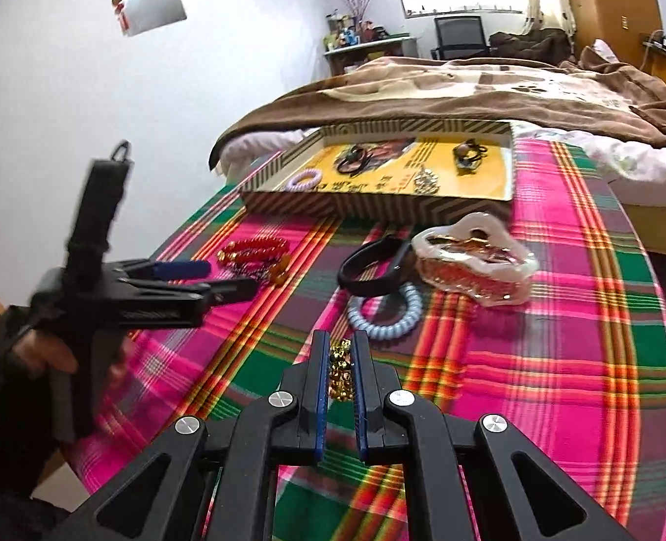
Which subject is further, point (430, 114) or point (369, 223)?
point (430, 114)

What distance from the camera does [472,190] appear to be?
11.37 inches

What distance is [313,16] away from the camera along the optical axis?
6.342 ft

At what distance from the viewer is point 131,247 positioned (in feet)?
3.943

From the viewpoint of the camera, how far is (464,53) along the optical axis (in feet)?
6.186

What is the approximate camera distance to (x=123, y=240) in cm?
116.0

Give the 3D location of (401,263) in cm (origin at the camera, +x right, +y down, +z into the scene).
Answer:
(4.8, -0.5, 20.6)

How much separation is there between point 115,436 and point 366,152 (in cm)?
45.9

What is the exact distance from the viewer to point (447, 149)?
0.377 meters

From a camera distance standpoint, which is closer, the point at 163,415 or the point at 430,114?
the point at 163,415

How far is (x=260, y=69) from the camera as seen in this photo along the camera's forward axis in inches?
65.07

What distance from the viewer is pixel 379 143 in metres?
0.453

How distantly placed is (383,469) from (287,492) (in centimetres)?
5.4

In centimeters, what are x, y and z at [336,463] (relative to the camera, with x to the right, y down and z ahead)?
(0.1, 10.4, 14.0)

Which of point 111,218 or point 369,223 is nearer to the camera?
point 111,218

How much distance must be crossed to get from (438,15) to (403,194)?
281.8 centimetres

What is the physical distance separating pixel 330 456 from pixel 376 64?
1.975 meters

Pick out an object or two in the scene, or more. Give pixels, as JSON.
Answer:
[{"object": "black band", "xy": [373, 263]}, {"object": "pale blue coil tie", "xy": [385, 310]}, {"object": "gold chain", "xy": [340, 369]}]
